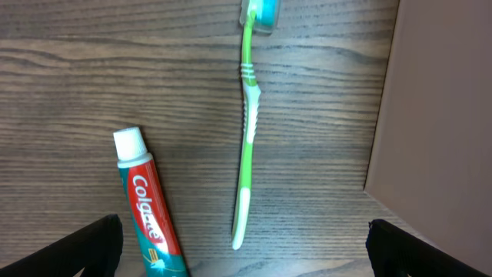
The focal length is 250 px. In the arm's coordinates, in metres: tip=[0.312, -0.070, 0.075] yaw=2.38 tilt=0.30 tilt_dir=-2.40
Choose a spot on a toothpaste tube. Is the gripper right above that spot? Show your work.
Toothpaste tube: pixel (157, 241)
Going straight down, the gripper lands at: (242, 170)
Offset right in the picture ≈ -0.058 m
Offset up in the picture ≈ -0.048 m
Picture right, in the arm's axes = (cos(yaw), sin(yaw)) = (cos(2.38), sin(2.38)) = (-0.724, 0.690)
Picture up, in the arm's axes = (-sin(yaw), cos(yaw)) = (-0.690, -0.724)
Move = offset right × picture right + offset up × picture up = -0.058 × (-0.724, 0.690) + (-0.048) × (-0.690, -0.724) = (0.075, -0.005) m
Goal = tip + move = (0.312, -0.070) + (0.075, -0.005) = (0.387, -0.075) m
Length of the move = √(0.075² + (-0.005)²) = 0.075 m
Lined up (within 0.02 m)? 0.075 ≥ 0.02, so no
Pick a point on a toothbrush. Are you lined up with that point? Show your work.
Toothbrush: pixel (255, 20)
Going straight down, the gripper lands at: (242, 170)
Offset right in the picture ≈ 0.007 m
Offset up in the picture ≈ 0.096 m
Picture right, in the arm's axes = (cos(yaw), sin(yaw)) = (cos(2.38), sin(2.38)) = (-0.724, 0.690)
Picture up, in the arm's axes = (-sin(yaw), cos(yaw)) = (-0.690, -0.724)
Move = offset right × picture right + offset up × picture up = 0.007 × (-0.724, 0.690) + 0.096 × (-0.690, -0.724) = (-0.071, -0.065) m
Goal = tip + move = (0.312, -0.070) + (-0.071, -0.065) = (0.241, -0.135) m
Length of the move = √((-0.071)² + (-0.065)²) = 0.096 m
Lined up (within 0.02 m)? 0.096 ≥ 0.02, so no
